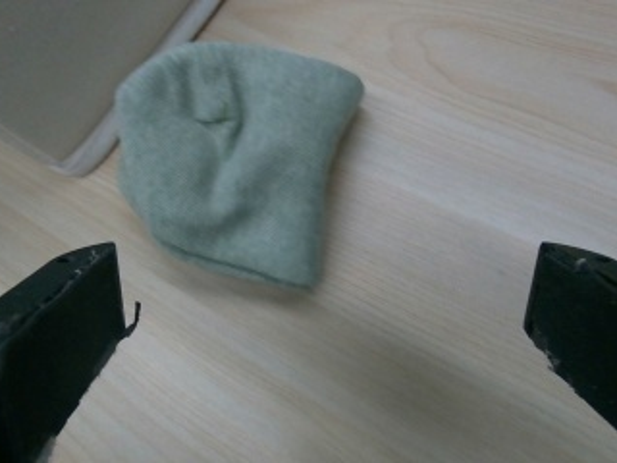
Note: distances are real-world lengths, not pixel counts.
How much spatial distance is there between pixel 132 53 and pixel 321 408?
0.162 metres

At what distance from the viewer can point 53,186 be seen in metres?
0.187

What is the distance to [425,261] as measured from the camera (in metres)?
0.148

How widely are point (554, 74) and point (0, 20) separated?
0.641 ft

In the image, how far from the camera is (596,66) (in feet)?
0.528

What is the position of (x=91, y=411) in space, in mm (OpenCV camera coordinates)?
(-80, 67, 150)

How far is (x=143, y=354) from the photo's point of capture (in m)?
0.154

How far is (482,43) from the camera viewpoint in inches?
6.79

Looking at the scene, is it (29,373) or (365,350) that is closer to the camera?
(29,373)

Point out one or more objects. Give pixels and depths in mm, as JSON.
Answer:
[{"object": "white bin", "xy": [24, 66], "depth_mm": 142}, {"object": "folded grey-green cloth", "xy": [240, 161], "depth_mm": 139}]

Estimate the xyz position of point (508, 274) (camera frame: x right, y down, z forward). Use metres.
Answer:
(0.066, 0.014, 0.142)

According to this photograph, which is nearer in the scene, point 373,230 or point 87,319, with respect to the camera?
point 87,319

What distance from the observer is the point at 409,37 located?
179 millimetres

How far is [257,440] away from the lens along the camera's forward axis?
13.8cm

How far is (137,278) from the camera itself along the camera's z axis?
16.5cm

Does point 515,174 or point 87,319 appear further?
point 515,174

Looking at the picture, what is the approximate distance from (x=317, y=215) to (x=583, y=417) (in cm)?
9.9

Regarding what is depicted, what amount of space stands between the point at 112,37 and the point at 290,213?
4.20 inches
